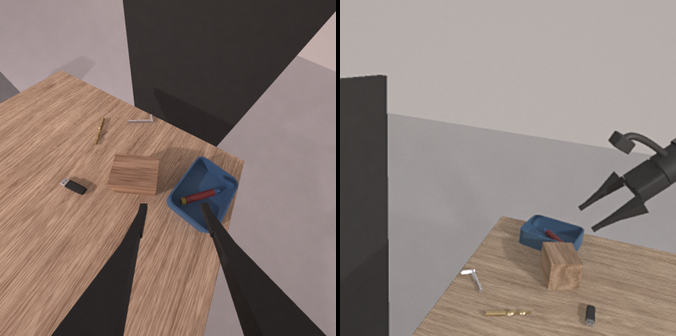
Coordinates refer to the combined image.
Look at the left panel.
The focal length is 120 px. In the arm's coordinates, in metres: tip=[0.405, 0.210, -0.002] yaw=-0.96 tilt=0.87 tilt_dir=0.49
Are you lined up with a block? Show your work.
Block: pixel (134, 175)
Where the gripper would land if it went straight down: (164, 212)
Error right in the picture ≈ -0.058 m
Error up in the picture ≈ 0.054 m
Picture right, in the arm's axes = (cos(yaw), sin(yaw)) = (cos(-0.96), sin(-0.96)) = (0.574, -0.819)
Picture up, in the arm's axes = (-sin(yaw), cos(yaw)) = (0.819, 0.574)
Move = error right × picture right + error up × picture up = -0.058 × (0.574, -0.819) + 0.054 × (0.819, 0.574) = (0.011, 0.078) m
Target = tip + move = (0.405, 0.210) + (0.011, 0.078) = (0.416, 0.288) m
Length of the move = √(0.011² + 0.078²) = 0.079 m
Lined up (within 0.02 m)? 0.079 ≥ 0.02, so no
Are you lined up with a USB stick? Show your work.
USB stick: pixel (74, 186)
Where the gripper would land if it went straight down: (164, 212)
Error right in the picture ≈ -0.167 m
Error up in the picture ≈ 0.045 m
Picture right, in the arm's axes = (cos(yaw), sin(yaw)) = (cos(-0.96), sin(-0.96)) = (0.574, -0.819)
Picture up, in the arm's axes = (-sin(yaw), cos(yaw)) = (0.819, 0.574)
Move = error right × picture right + error up × picture up = -0.167 × (0.574, -0.819) + 0.045 × (0.819, 0.574) = (-0.059, 0.163) m
Target = tip + move = (0.405, 0.210) + (-0.059, 0.163) = (0.346, 0.373) m
Length of the move = √((-0.059)² + 0.163²) = 0.173 m
Lined up (within 0.02 m)? 0.173 ≥ 0.02, so no
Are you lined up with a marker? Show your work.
Marker: pixel (198, 196)
Where the gripper would land if it went straight down: (164, 212)
Error right in the picture ≈ 0.065 m
Error up in the picture ≈ 0.028 m
Picture right, in the arm's axes = (cos(yaw), sin(yaw)) = (cos(-0.96), sin(-0.96)) = (0.574, -0.819)
Picture up, in the arm's axes = (-sin(yaw), cos(yaw)) = (0.819, 0.574)
Move = error right × picture right + error up × picture up = 0.065 × (0.574, -0.819) + 0.028 × (0.819, 0.574) = (0.060, -0.037) m
Target = tip + move = (0.405, 0.210) + (0.060, -0.037) = (0.465, 0.173) m
Length of the move = √(0.060² + (-0.037)²) = 0.070 m
Lined up (within 0.02 m)? 0.070 ≥ 0.02, so no
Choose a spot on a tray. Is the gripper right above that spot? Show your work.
Tray: pixel (199, 183)
Where the gripper would land if it went straight down: (164, 212)
Error right in the picture ≈ 0.076 m
Error up in the picture ≈ 0.059 m
Picture right, in the arm's axes = (cos(yaw), sin(yaw)) = (cos(-0.96), sin(-0.96)) = (0.574, -0.819)
Picture up, in the arm's axes = (-sin(yaw), cos(yaw)) = (0.819, 0.574)
Move = error right × picture right + error up × picture up = 0.076 × (0.574, -0.819) + 0.059 × (0.819, 0.574) = (0.092, -0.028) m
Target = tip + move = (0.405, 0.210) + (0.092, -0.028) = (0.497, 0.182) m
Length of the move = √(0.092² + (-0.028)²) = 0.096 m
Lined up (within 0.02 m)? 0.096 ≥ 0.02, so no
